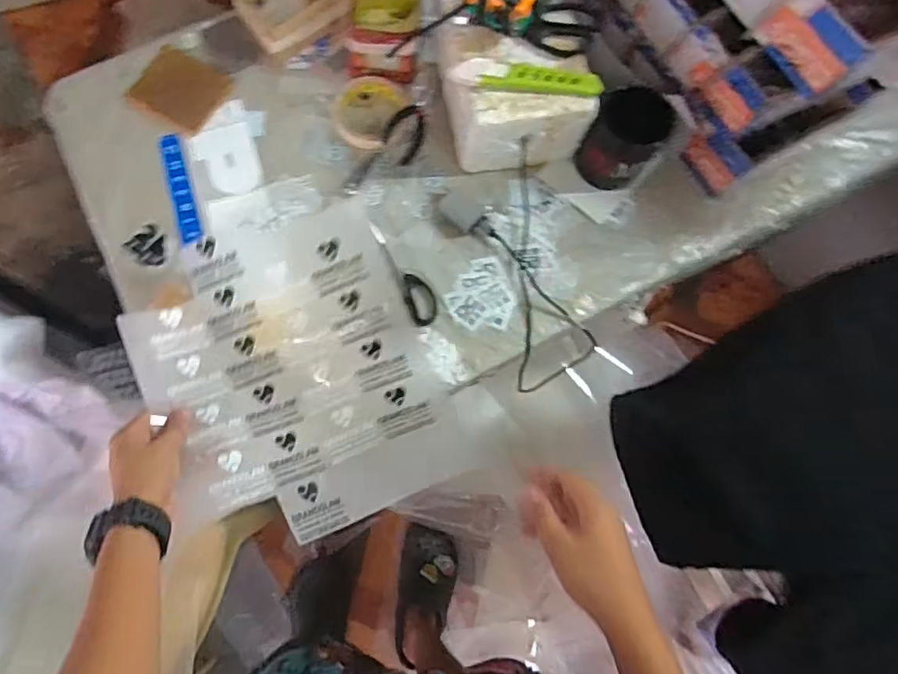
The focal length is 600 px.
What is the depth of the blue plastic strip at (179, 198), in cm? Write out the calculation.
Edges: (168, 133), (194, 245)
Real size ≈ 14.3 cm
Size in pixels = √((194 - 168)² + (245 - 133)²) = 115 px
Depth = focal length · real size / size in pixels = 600 · 14.3 / 115 = 74.6 cm
